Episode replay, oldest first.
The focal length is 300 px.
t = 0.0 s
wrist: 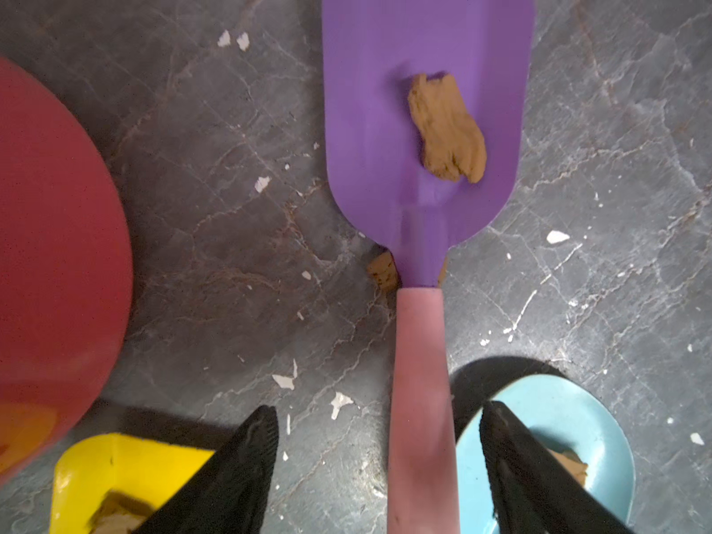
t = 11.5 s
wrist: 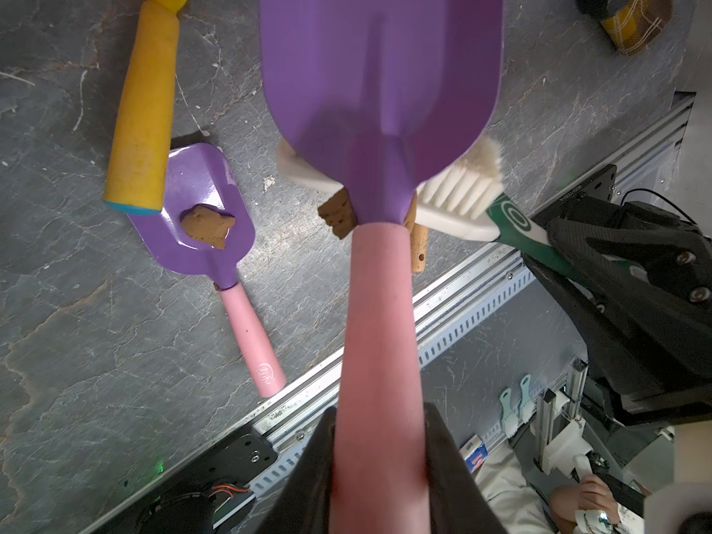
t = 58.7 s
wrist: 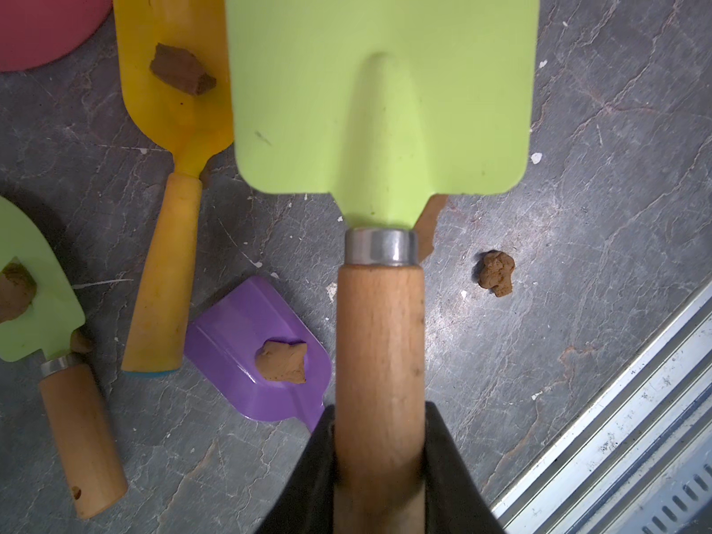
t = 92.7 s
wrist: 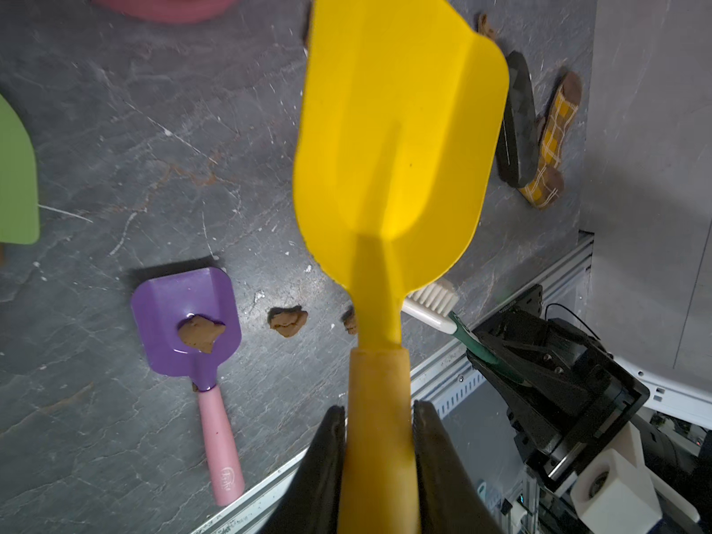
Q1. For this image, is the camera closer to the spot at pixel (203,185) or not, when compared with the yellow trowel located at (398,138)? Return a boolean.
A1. False

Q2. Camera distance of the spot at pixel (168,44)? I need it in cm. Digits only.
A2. 21.2

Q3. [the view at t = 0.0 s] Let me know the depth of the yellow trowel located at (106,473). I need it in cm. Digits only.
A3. 12.5

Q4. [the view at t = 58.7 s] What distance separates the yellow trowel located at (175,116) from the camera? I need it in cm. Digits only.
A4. 18.2

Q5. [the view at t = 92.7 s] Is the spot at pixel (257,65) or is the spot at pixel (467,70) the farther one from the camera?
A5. spot at pixel (257,65)

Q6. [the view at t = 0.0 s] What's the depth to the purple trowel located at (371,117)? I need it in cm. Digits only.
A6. 11.4

